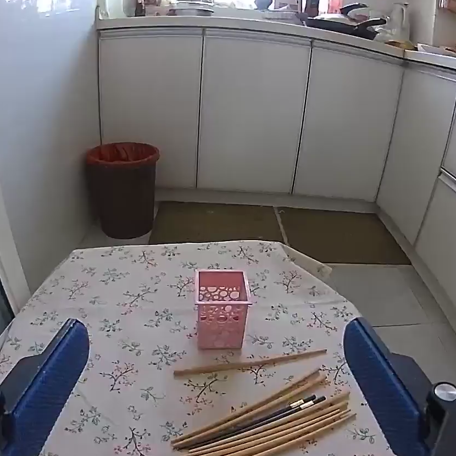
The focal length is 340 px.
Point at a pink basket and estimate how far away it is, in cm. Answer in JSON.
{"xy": [220, 327], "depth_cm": 46.6}
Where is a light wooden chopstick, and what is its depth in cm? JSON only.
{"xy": [287, 357], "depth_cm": 47.9}
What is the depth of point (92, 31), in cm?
99.2
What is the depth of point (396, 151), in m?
1.225
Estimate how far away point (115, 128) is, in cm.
125.6
